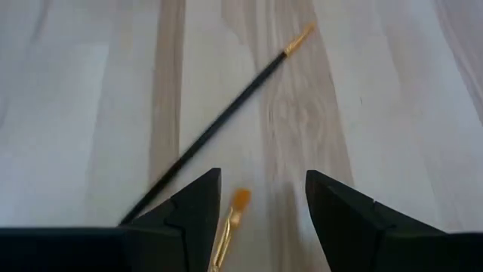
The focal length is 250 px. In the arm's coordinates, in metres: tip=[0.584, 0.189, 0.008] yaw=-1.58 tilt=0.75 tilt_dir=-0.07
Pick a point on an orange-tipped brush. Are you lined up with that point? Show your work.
Orange-tipped brush: pixel (230, 227)
Where the gripper would land if lowered straight down: (261, 185)
Gap right in the image: about -0.015 m
Gap up in the image: about -0.020 m
Image right, in the arm's axes = (cos(yaw), sin(yaw)) = (cos(-1.58), sin(-1.58)) = (-0.009, -1.000)
Image up, in the arm's axes = (-sin(yaw), cos(yaw)) = (1.000, -0.009)
Move = gap right * image right + gap up * image up = -0.015 * (-0.009, -1.000) + (-0.020) * (1.000, -0.009) = (-0.020, 0.015) m
New position = tip + move = (0.584, 0.189) + (-0.020, 0.015) = (0.564, 0.204) m
Distance to move = sqrt((-0.020)^2 + 0.015^2) = 0.025 m
Lined up (within 0.02 m)? 0.025 >= 0.02, so no
